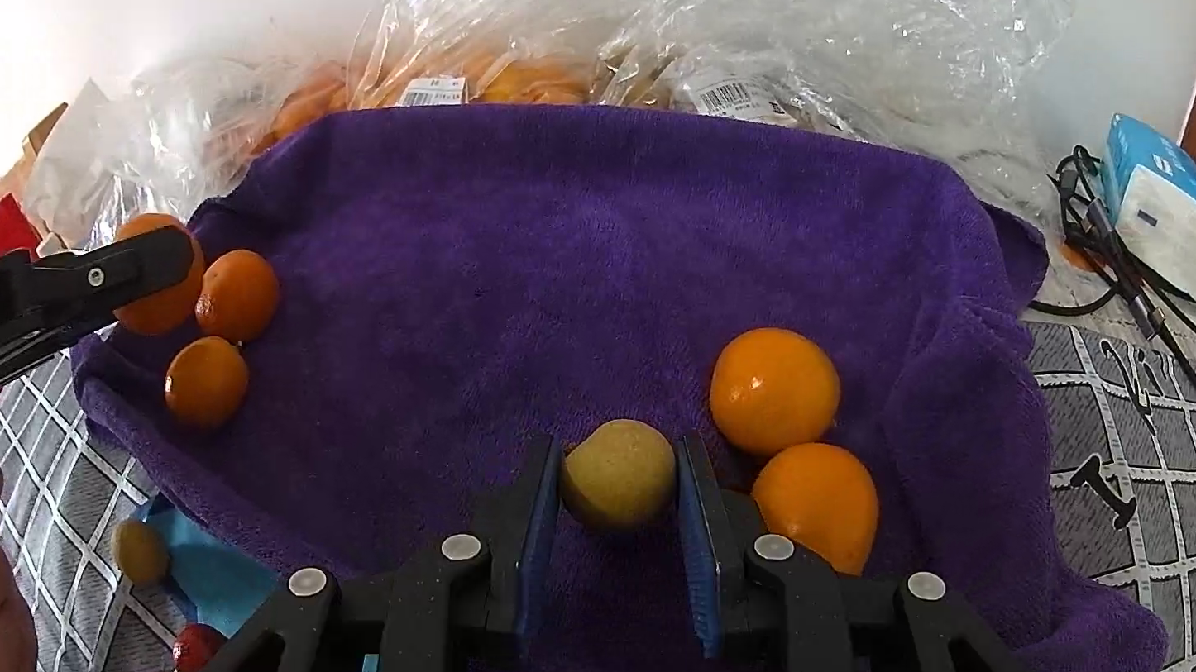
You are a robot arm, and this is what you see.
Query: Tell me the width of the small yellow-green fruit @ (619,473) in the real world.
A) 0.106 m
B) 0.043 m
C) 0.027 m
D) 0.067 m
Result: C) 0.027 m
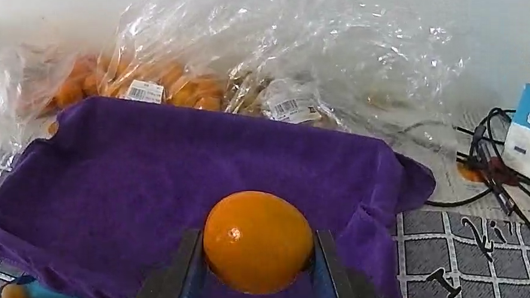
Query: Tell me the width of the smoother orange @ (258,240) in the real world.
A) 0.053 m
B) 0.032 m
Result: B) 0.032 m
